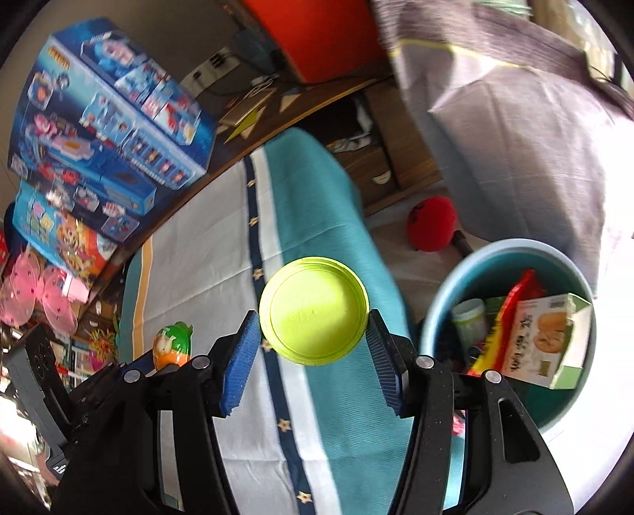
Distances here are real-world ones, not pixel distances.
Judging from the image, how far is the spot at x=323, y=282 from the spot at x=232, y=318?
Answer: Going straight from the spot at x=323, y=282 to the spot at x=232, y=318 covers 0.205 m.
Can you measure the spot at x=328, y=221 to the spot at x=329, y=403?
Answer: The distance separating the spot at x=328, y=221 and the spot at x=329, y=403 is roughly 0.196 m.
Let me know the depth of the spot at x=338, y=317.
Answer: From where the picture was taken, the spot at x=338, y=317 is about 0.124 m away.
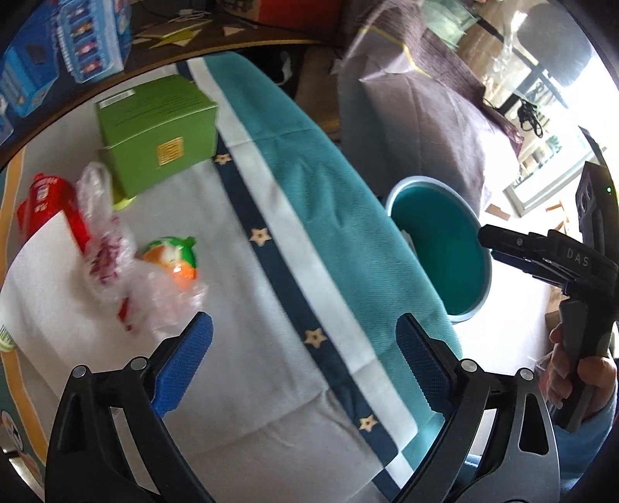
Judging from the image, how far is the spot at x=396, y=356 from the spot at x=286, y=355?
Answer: Going straight from the spot at x=396, y=356 to the spot at x=286, y=355 covers 0.095 m.
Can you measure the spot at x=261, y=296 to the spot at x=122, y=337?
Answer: The distance separating the spot at x=261, y=296 and the spot at x=122, y=337 is roughly 0.120 m.
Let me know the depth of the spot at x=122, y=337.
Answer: From where the picture was taken, the spot at x=122, y=337 is about 0.137 m away.
